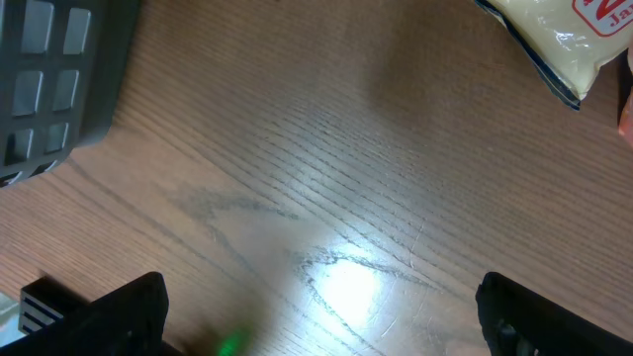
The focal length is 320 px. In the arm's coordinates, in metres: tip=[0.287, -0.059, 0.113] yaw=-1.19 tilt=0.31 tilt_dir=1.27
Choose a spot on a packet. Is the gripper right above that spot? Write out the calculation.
Packet: at (572, 34)
Going straight down, the gripper lands at: (363, 181)
Gap right in the image ≈ 0.088 m
Gap up in the image ≈ 0.082 m
Image right, in the arm's axes = (cos(yaw), sin(yaw)) = (cos(-1.19), sin(-1.19)) = (0.372, -0.928)
Image up, in the arm's axes = (-sin(yaw), cos(yaw)) = (0.928, 0.372)
Move = gap right * image right + gap up * image up = 0.088 * (0.372, -0.928) + 0.082 * (0.928, 0.372) = (0.109, -0.051) m
Target = tip + move = (0.287, -0.059) + (0.109, -0.051) = (0.396, -0.110) m
Length of the move = sqrt(0.109^2 + (-0.051)^2) = 0.120 m
Lined up (within 0.02 m)? 0.120 >= 0.02, so no
